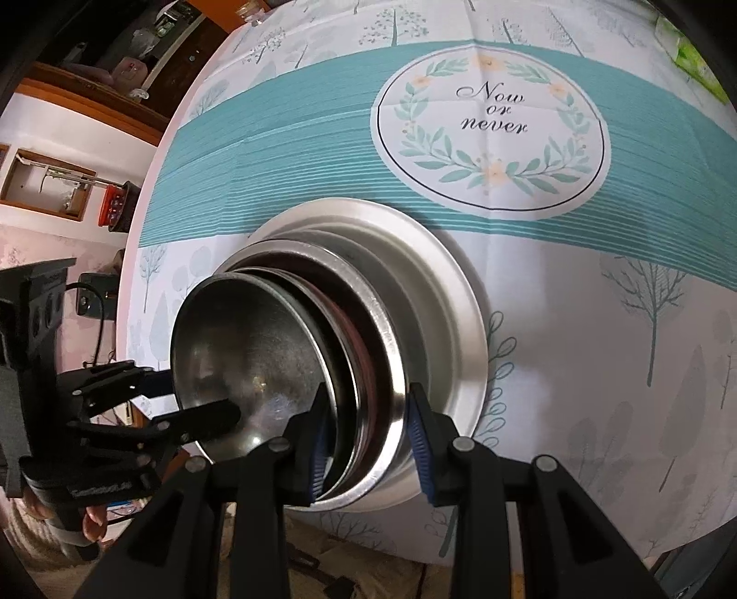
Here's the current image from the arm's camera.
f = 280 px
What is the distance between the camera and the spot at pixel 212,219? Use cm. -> 25.7 cm.
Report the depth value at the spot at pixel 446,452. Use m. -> 0.075 m.
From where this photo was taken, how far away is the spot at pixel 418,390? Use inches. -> 4.3 in.
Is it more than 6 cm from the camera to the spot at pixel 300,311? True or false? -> True.
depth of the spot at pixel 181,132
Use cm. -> 32.6 cm.
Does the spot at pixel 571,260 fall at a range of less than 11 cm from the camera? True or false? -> False.
